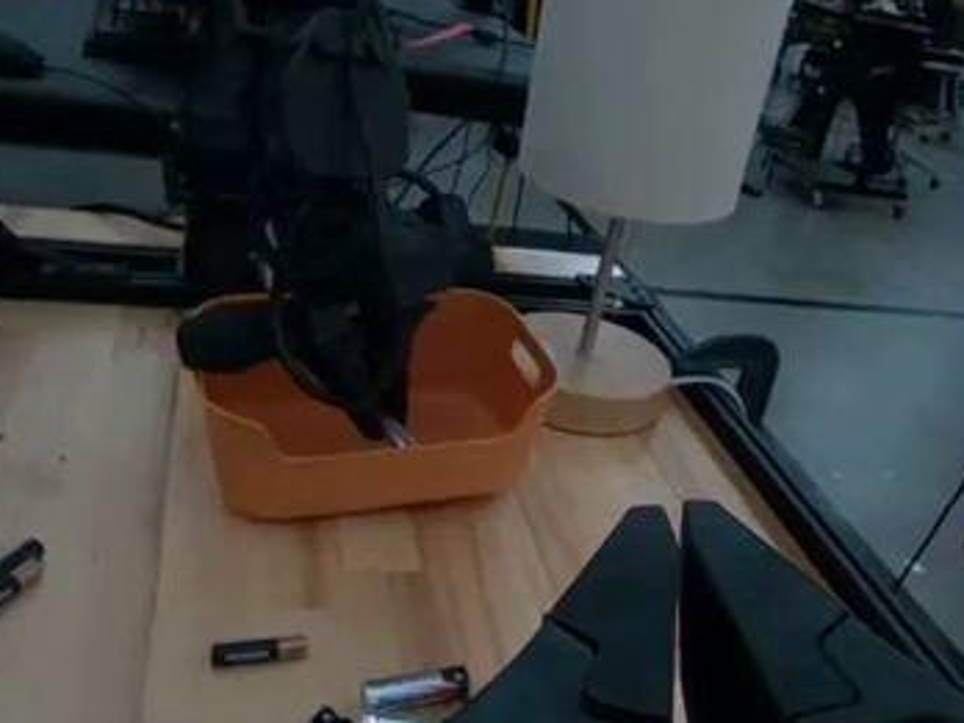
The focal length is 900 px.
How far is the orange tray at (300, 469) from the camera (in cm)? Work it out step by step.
Actual span ≈ 20.5 cm
Edges: (209, 443), (554, 377)
Span in pixels = √((554 - 209)² + (443 - 377)²) = 351 px
Depth = focal length · actual span / span in pixels = 900 · 20.5 / 351 = 52.6 cm
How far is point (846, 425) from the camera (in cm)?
262.4
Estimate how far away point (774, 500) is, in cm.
62.4
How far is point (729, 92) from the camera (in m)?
0.552
